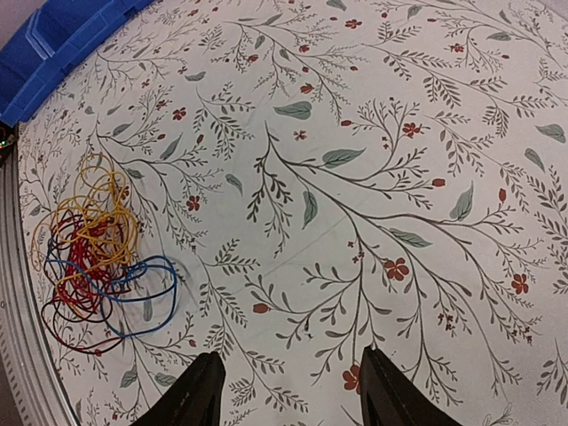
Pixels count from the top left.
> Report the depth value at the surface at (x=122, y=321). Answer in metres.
0.223 metres
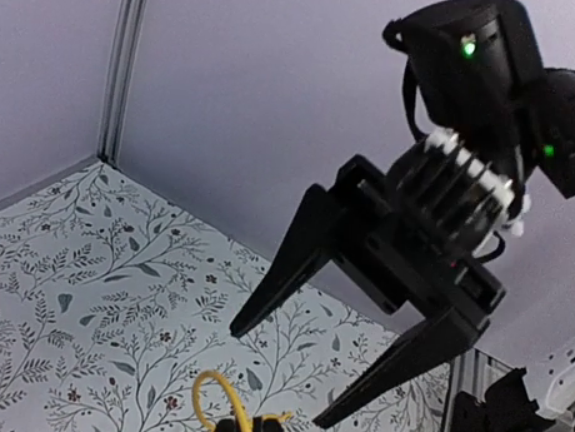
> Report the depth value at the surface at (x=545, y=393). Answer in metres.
0.378 metres
